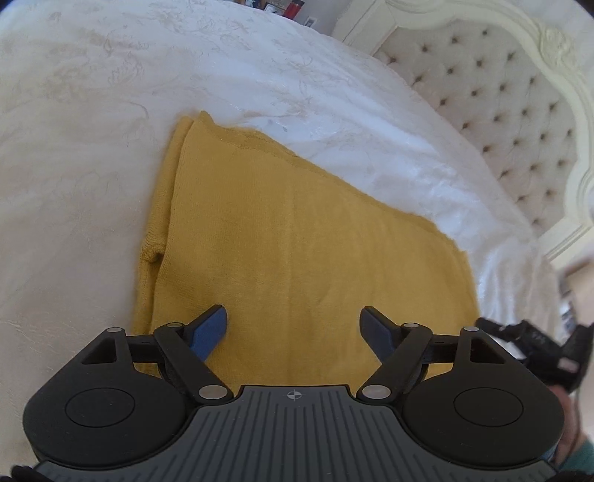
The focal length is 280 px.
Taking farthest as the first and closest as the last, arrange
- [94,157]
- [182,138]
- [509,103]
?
[509,103] → [182,138] → [94,157]

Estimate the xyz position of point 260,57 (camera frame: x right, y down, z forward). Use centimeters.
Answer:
(-5.4, -31.6, 37.8)

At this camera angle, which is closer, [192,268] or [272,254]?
[192,268]

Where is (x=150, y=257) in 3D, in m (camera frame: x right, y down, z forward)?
(-0.079, 0.006, 0.140)

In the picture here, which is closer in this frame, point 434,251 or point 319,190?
point 319,190

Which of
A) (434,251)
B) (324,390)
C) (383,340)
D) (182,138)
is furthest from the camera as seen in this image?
(434,251)

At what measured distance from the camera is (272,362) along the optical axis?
151 mm

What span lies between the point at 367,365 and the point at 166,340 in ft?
0.504

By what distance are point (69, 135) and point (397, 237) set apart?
34.0 cm

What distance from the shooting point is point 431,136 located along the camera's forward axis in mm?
710

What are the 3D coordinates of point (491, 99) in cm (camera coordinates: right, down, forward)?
(93.2, -69.7, 90.8)

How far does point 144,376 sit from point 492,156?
4.878ft

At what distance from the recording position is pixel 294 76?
1.303 ft

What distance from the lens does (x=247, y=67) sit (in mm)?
332

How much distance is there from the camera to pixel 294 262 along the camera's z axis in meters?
0.200

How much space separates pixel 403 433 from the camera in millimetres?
45

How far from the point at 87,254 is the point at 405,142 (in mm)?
568

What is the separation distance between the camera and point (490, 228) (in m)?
0.588

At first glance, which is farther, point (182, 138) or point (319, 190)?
point (319, 190)

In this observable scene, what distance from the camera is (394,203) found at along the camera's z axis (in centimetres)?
35.5

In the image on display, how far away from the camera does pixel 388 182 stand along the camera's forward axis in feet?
1.221

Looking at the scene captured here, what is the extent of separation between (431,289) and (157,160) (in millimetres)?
302

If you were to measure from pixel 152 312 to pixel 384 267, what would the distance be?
0.684 feet
